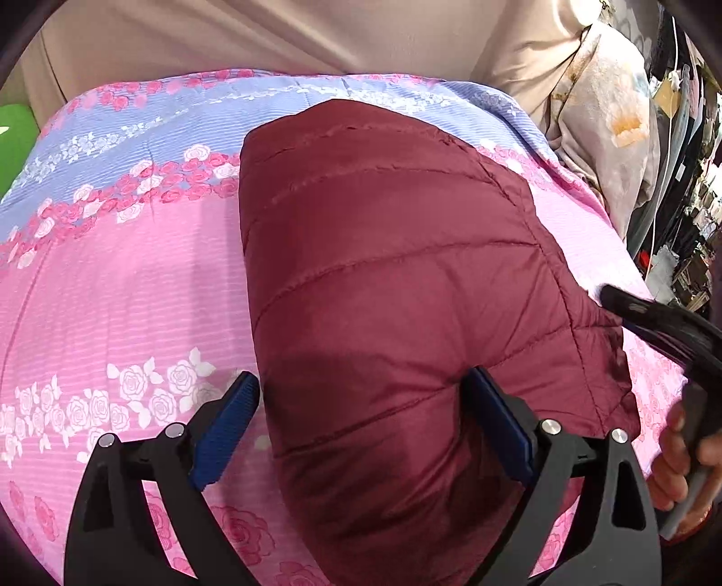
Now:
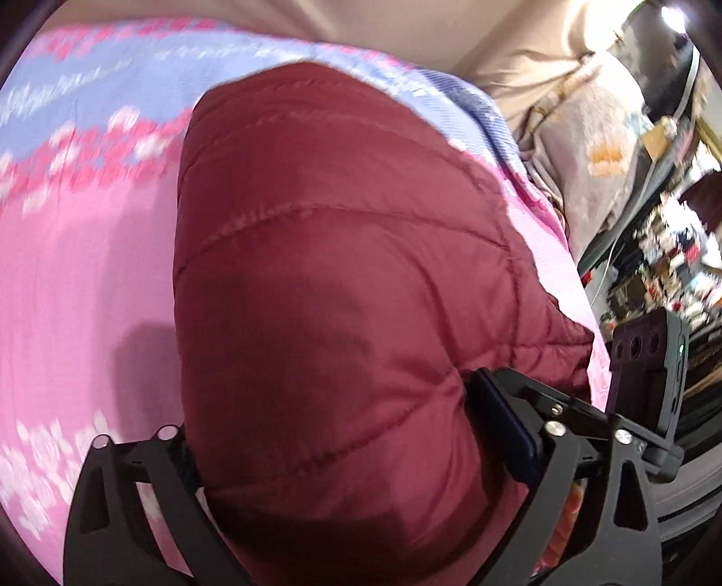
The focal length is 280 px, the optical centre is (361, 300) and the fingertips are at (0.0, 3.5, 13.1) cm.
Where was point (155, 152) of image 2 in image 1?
[232, 175]
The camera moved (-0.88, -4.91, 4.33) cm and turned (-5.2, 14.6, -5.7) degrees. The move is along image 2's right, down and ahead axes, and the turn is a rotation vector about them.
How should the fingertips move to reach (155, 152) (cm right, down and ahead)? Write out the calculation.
Match in image 1: (232, 175)
Lens distortion: too large to triangulate
Depth by eye ≈ 16.1 cm
Right of the camera ≈ -17.3 cm
Down from the camera ≈ -12.4 cm
Offset = (right, down, depth) − fingertips = (-17.3, -12.4, 16.1) − (0.0, 3.5, 13.1) = (-17.3, -15.9, 3.0) cm
Between the fingers? no
